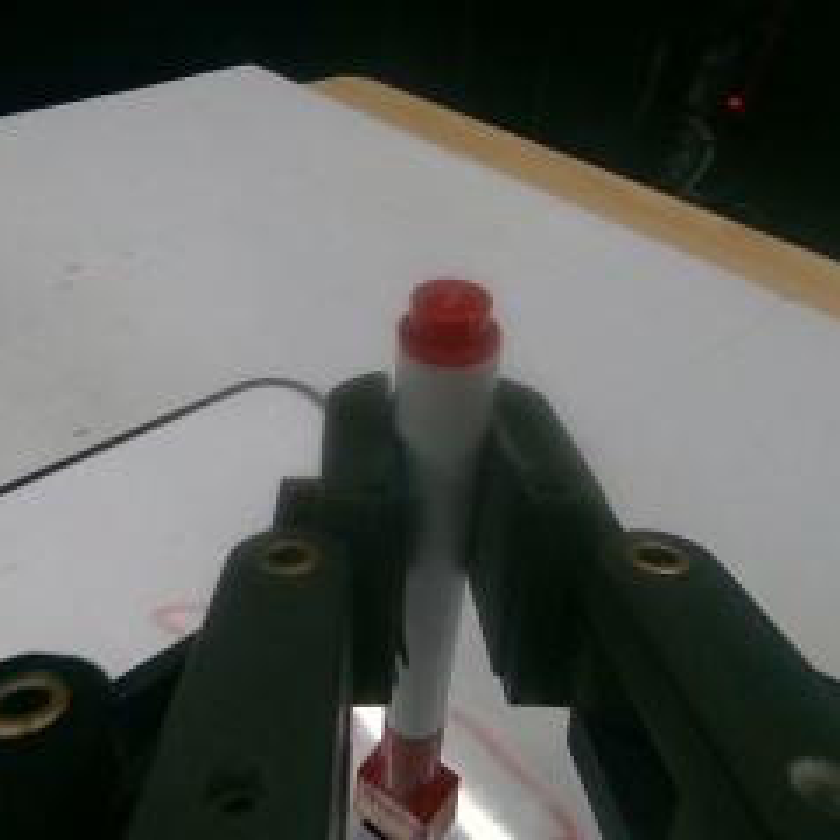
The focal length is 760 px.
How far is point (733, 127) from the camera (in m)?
1.699
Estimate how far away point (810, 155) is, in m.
1.558
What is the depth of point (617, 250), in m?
0.354
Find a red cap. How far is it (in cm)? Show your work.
Pixel: (446, 327)
Endpoints: (400, 323), (495, 323)
Size in pixels = 495 - 400 = 95 px
True size ~ 1.0 cm
Depth = focal length * true size / size in pixels = 760 * 1.0 / 95 = 8.0 cm
